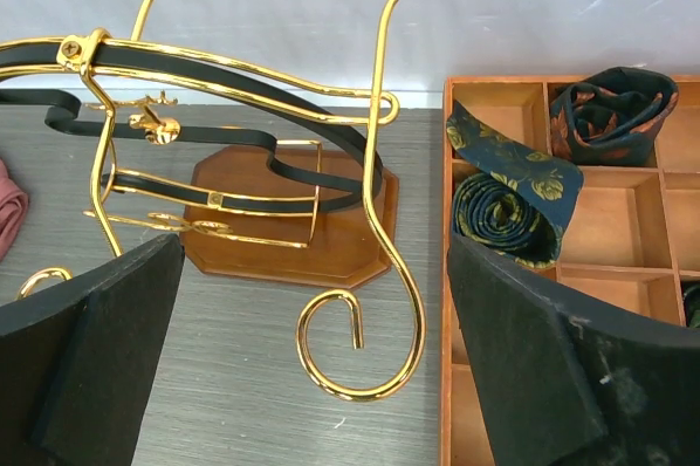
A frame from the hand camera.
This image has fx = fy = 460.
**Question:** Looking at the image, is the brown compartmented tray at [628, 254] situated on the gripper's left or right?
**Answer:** right

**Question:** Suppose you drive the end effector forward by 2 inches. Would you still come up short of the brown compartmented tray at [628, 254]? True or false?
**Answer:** true

